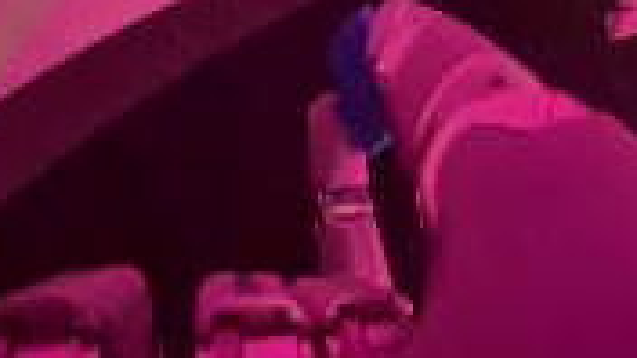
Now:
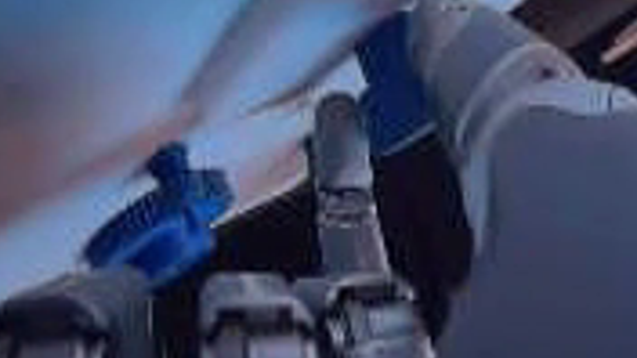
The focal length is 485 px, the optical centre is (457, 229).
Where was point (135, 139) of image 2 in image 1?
out of view
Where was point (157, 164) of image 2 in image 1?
out of view
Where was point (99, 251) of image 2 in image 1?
out of view
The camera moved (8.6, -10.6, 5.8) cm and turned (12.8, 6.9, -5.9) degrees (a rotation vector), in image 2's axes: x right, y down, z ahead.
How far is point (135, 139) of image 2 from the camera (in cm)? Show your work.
Same point in image 1: out of view, so can't triangulate
Depth ≈ 10.6 cm
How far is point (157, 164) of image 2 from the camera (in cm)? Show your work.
Same point in image 1: out of view, so can't triangulate
Depth ≈ 12.4 cm
